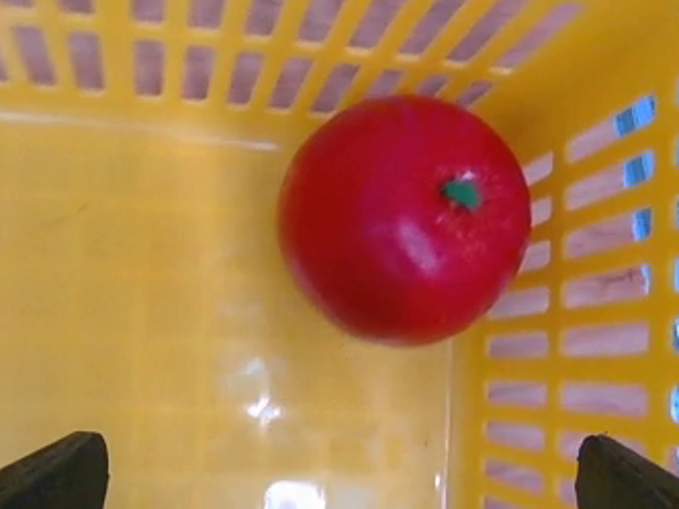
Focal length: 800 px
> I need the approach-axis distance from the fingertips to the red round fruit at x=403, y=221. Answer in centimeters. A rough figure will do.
9 centimeters
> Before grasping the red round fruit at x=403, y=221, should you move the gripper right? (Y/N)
Y
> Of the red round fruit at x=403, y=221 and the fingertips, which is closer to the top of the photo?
the red round fruit at x=403, y=221
